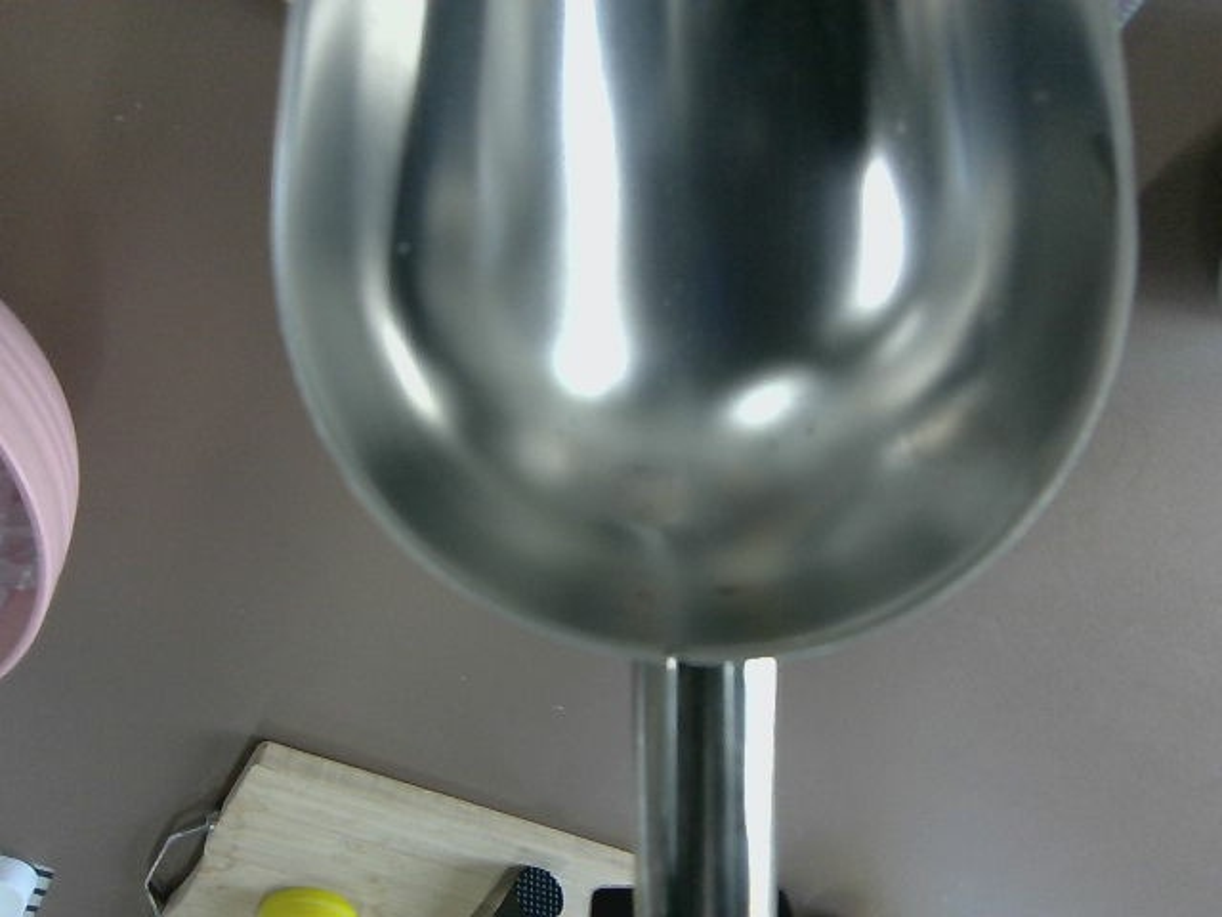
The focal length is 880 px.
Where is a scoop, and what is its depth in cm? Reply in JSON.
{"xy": [701, 319], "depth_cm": 13.4}
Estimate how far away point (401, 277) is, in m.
0.133
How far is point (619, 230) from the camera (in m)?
0.134
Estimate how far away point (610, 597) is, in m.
0.124
